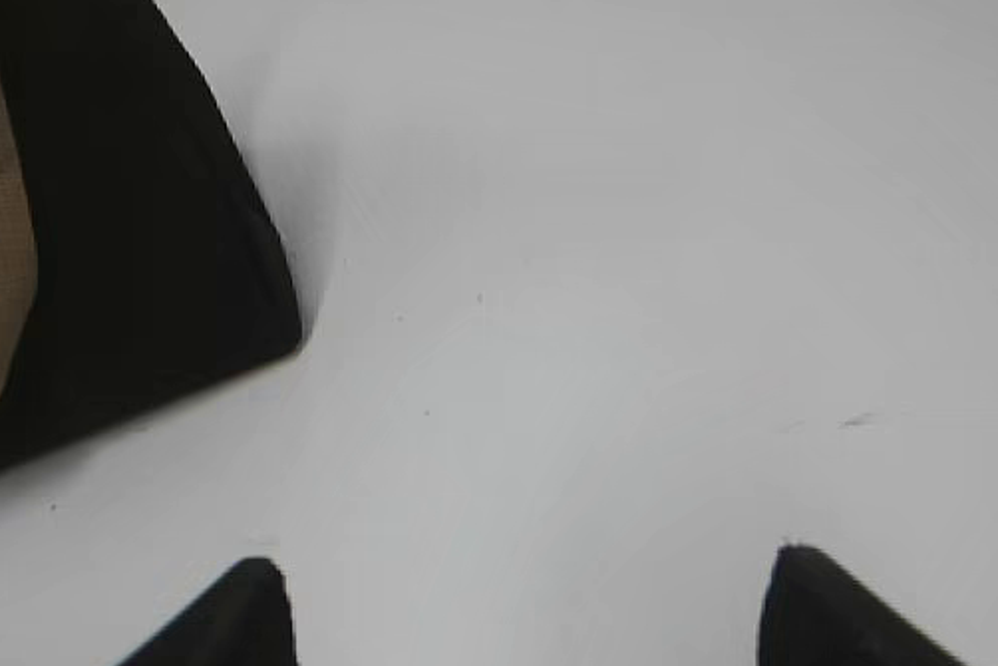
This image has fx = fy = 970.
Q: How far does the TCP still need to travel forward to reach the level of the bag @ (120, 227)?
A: 23.8 cm or so.
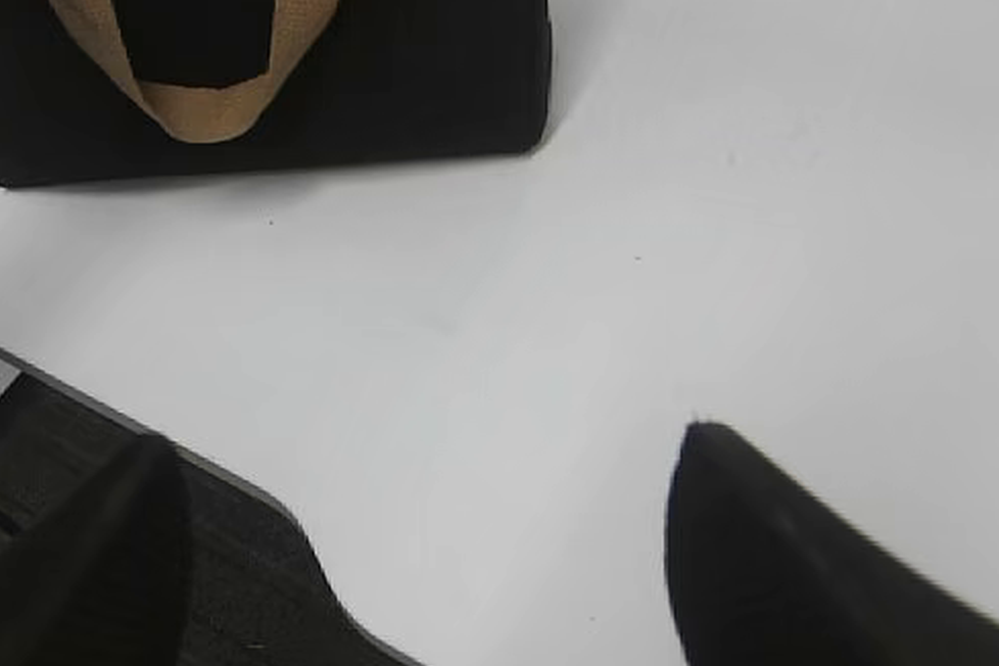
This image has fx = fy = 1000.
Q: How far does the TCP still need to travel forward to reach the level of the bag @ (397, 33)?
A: 26.7 cm or so.
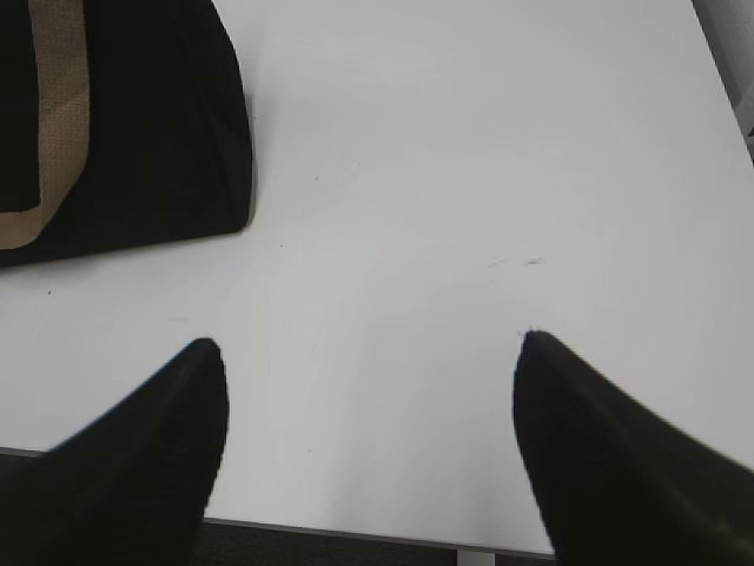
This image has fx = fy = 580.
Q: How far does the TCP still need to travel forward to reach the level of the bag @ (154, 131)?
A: 24.3 cm or so.
